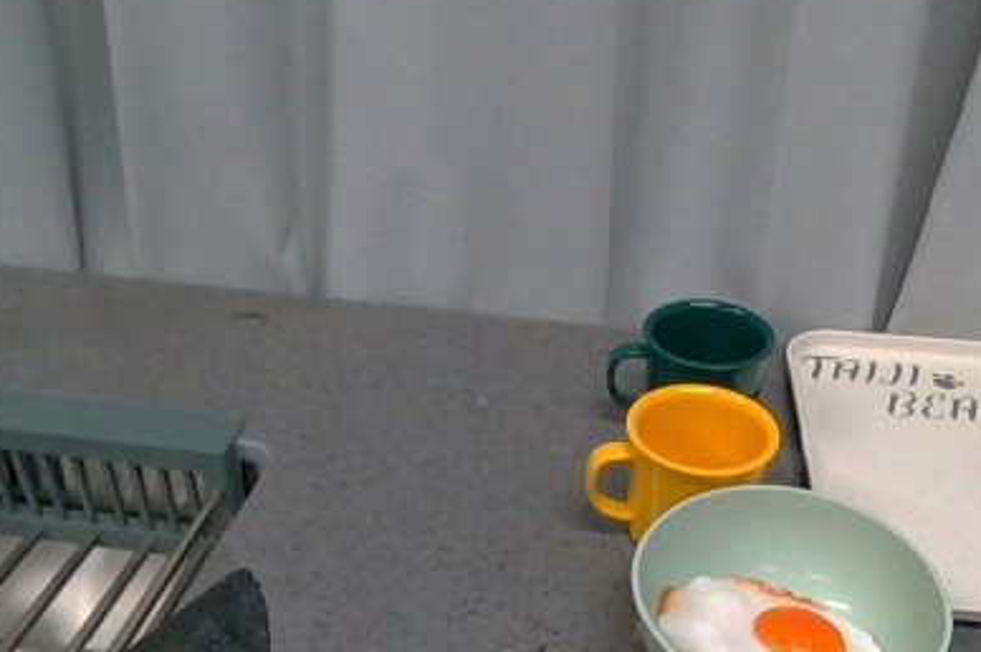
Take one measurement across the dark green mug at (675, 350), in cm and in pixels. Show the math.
True span ≈ 9.5 cm
Endpoints: (610, 356), (774, 343)
Apparent span = √((774 − 610)² + (356 − 343)²) = 165 px
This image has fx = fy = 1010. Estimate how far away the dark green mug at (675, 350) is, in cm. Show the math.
Distance = focal length × true span / apparent span = 1010 × 9.5 / 165 = 58.2 cm
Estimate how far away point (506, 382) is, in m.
0.66
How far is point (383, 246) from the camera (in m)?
0.71
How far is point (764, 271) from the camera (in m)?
0.69
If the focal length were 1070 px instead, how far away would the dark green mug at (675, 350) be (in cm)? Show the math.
Distance = focal length × true span / apparent span = 1070 × 9.5 / 165 = 61.6 cm
